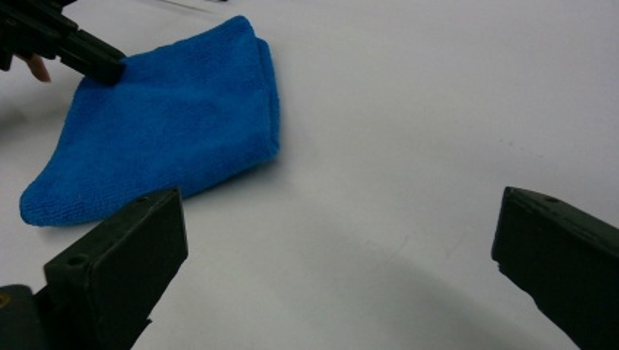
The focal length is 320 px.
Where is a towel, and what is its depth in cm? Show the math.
Position in the image: (177, 127)
Endpoints: (42, 170), (274, 83)
Size in pixels = sqrt((274 - 42)^2 + (170 - 83)^2) = 248 px
True size: about 16.4 cm
Depth = focal length * true size / size in pixels = 320 * 16.4 / 248 = 21.2 cm
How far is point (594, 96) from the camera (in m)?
0.175
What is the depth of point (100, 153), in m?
0.214
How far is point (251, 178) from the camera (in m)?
0.188
